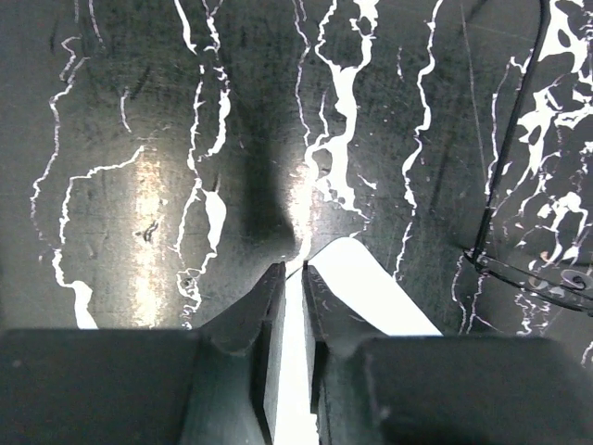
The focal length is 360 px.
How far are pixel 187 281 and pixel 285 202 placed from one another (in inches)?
2.33

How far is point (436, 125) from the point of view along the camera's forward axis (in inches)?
6.51

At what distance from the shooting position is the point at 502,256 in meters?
0.19

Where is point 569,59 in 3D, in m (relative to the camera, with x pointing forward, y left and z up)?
(0.165, -0.126, 0.077)

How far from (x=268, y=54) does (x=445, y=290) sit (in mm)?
147

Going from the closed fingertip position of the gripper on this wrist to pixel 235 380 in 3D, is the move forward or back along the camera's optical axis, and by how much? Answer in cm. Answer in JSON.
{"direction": "back", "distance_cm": 10.1}

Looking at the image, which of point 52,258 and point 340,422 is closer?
point 340,422

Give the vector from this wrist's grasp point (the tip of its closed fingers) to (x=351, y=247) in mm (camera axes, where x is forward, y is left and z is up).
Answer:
(28, -28, 9)

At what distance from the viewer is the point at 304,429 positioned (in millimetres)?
208

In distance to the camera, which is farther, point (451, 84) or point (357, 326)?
point (451, 84)

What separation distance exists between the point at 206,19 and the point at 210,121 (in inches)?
1.52

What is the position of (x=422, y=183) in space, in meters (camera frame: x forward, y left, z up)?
(0.173, -0.059, 0.021)

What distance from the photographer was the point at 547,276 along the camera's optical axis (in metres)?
0.20

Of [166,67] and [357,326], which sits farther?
[166,67]

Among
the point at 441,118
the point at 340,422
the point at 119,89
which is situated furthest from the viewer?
the point at 441,118

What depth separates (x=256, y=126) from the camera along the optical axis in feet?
0.50

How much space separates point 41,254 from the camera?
0.510 ft

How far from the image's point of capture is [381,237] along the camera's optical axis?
0.18m

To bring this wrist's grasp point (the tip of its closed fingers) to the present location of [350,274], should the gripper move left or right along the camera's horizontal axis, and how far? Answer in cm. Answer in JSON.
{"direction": "right", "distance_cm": 2.8}

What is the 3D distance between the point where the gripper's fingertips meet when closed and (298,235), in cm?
2.7

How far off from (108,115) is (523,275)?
22.0cm

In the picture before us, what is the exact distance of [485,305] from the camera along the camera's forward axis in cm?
20.1

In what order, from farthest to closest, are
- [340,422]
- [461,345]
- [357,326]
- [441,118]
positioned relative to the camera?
1. [441,118]
2. [357,326]
3. [340,422]
4. [461,345]

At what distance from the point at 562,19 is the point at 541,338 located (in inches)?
7.37

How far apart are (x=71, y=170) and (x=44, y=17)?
0.183ft

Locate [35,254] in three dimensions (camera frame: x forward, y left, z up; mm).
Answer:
(155, 114, -12)

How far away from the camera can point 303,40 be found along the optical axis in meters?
0.15
